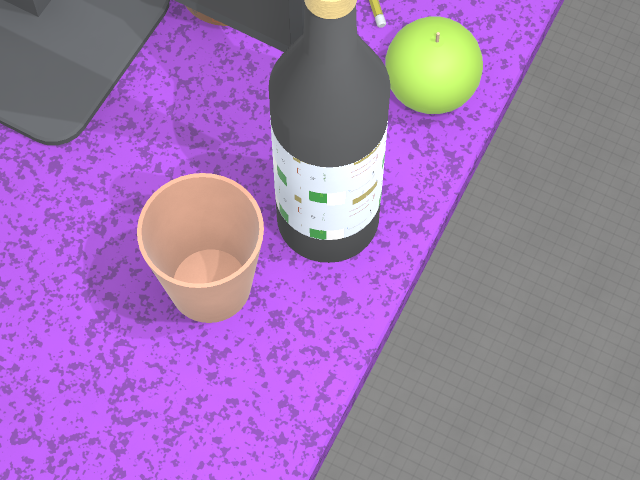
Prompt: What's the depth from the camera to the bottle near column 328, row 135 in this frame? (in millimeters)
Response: 874 mm

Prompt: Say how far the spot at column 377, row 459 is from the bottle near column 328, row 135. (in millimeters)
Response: 1122 mm

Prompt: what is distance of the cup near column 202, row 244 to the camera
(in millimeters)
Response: 1039 mm

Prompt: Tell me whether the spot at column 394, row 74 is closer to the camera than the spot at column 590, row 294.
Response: yes

